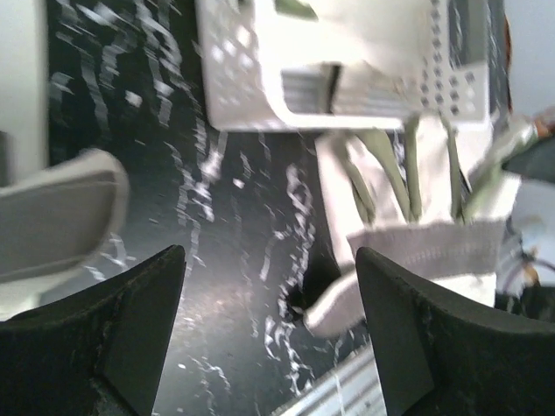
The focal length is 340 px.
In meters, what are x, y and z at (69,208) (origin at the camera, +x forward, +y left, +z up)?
(0.137, 0.085, 0.000)

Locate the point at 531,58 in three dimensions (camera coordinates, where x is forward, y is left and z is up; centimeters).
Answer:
(66.4, -49.0, 28.8)

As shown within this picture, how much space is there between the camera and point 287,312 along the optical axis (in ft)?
0.959

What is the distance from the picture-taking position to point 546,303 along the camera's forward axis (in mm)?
435

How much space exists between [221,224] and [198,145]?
5.8 cm

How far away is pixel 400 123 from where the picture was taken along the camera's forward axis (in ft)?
0.798

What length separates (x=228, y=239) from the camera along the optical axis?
0.252 meters

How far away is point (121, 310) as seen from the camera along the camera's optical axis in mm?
87

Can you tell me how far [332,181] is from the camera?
1.016 ft

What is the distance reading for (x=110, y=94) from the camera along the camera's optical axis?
0.196 m

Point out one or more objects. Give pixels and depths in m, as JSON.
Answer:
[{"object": "basket", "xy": [243, 94], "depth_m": 0.196}, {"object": "held glove", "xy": [419, 235], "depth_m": 0.276}]

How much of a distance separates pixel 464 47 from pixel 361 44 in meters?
0.135

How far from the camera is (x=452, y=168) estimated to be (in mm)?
250

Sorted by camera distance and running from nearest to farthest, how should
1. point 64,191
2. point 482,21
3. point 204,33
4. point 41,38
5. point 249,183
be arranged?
point 64,191 → point 41,38 → point 204,33 → point 249,183 → point 482,21

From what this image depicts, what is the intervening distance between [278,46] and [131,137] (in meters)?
0.117

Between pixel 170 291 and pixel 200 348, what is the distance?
13.0 centimetres

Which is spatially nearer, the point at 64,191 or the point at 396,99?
the point at 64,191

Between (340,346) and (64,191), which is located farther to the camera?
(340,346)
